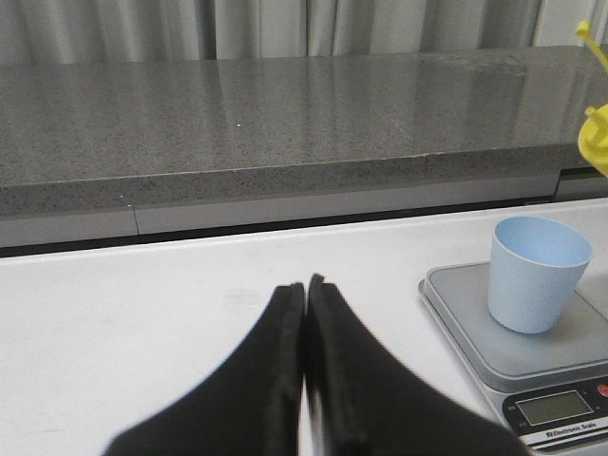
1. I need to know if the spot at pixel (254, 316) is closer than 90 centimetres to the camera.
yes
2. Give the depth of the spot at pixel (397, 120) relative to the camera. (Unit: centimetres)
Looks like 72.7 centimetres.
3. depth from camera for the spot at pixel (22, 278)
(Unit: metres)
Close to 0.533 metres.
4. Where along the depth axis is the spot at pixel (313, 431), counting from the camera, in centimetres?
9.8 centimetres, roughly.
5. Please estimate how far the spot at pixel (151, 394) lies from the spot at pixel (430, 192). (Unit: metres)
About 0.434 metres.
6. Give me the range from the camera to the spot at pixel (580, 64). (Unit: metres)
The spot at pixel (580, 64) sits about 1.058 metres away.
